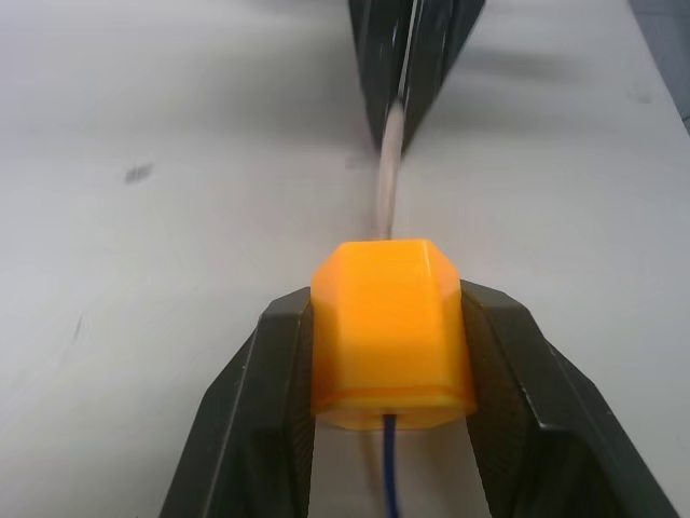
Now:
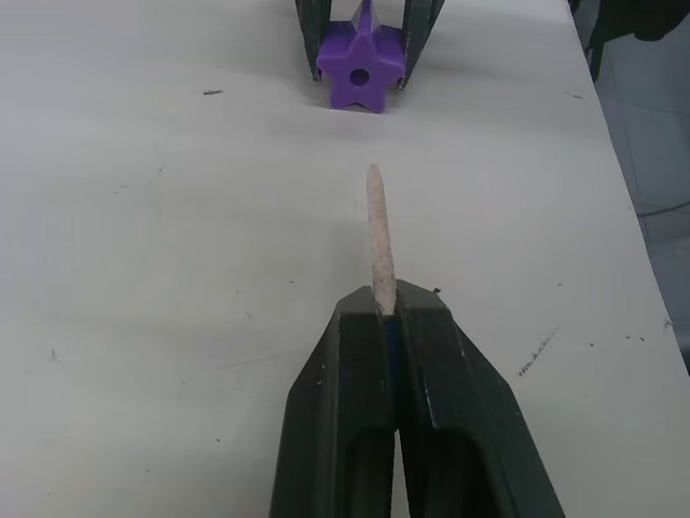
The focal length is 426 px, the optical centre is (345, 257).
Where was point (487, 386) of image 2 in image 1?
on the gripper
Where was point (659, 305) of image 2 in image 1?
out of view
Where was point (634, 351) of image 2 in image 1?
out of view
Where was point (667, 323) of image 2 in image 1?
out of view
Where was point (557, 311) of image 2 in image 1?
[671, 454]
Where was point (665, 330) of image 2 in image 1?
out of view
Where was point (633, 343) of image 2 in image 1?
out of view
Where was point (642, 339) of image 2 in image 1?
out of view
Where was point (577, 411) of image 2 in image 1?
out of view
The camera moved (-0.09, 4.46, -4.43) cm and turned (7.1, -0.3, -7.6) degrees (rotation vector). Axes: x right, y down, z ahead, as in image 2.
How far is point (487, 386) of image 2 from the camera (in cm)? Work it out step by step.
In image 1: it moves with the camera, so can't triangulate
Depth by eye ≈ 6.5 cm
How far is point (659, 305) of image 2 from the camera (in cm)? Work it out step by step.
In image 1: out of view, so can't triangulate
Depth by eye ≈ 13.0 cm
